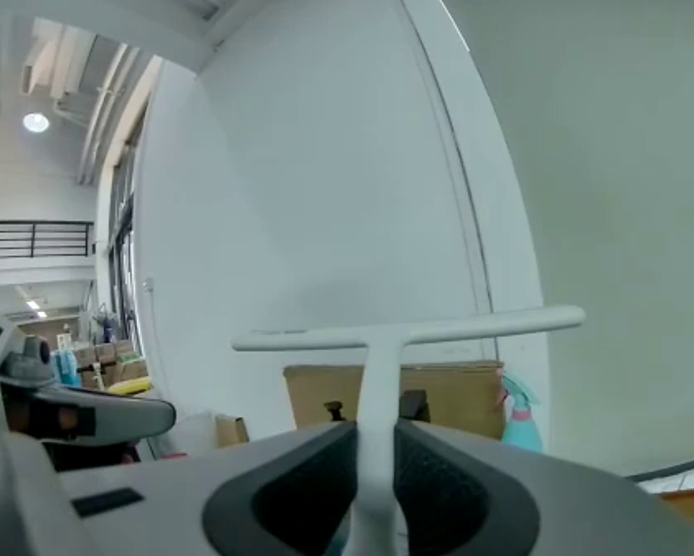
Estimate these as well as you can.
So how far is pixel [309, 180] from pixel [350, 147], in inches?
5.9 inches

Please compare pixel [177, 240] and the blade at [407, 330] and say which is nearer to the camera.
the blade at [407, 330]

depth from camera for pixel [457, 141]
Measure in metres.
0.458 metres

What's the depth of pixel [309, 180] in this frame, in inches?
27.5 inches

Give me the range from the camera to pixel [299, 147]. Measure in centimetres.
72.8 centimetres

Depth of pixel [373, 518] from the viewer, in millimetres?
80 millimetres

